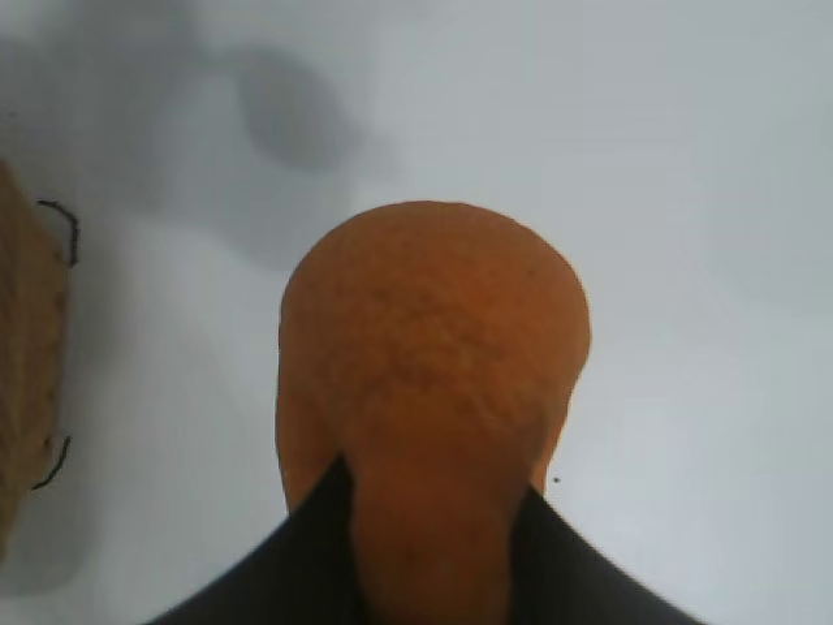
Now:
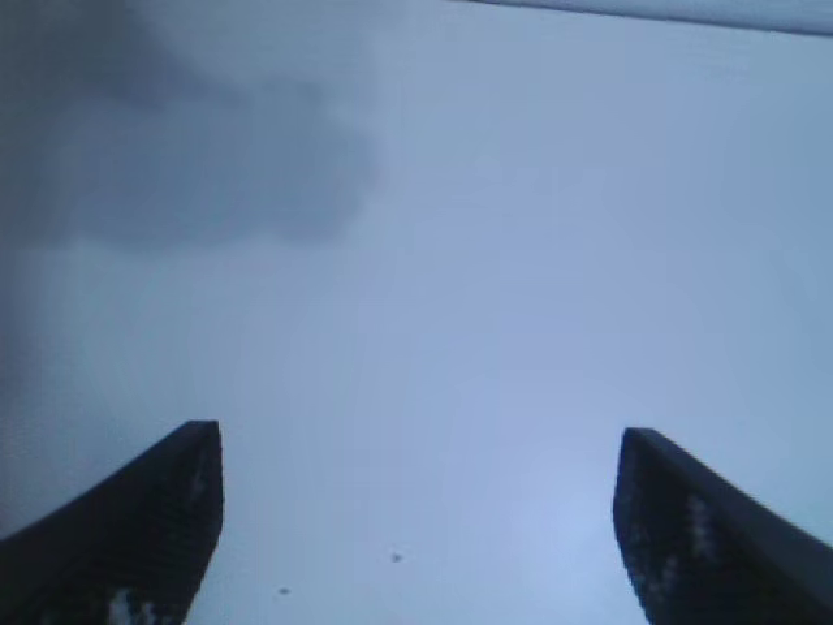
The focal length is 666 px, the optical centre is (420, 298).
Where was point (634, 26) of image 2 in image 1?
out of view
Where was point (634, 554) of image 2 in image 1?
on the gripper
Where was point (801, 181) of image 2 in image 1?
out of view
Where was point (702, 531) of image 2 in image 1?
on the gripper
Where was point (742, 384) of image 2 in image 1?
[806, 264]
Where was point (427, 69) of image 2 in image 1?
out of view
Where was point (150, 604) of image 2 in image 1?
on the gripper
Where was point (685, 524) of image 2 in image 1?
on the gripper
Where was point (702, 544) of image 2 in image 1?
on the gripper
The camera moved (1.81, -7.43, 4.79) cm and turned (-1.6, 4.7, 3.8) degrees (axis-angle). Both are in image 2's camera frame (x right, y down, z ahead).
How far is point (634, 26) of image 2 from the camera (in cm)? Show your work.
Same point in image 1: out of view, so can't triangulate
Depth ≈ 29.0 cm
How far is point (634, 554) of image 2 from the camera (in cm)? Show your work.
Same point in image 1: it moves with the camera, so can't triangulate
Depth ≈ 11.4 cm
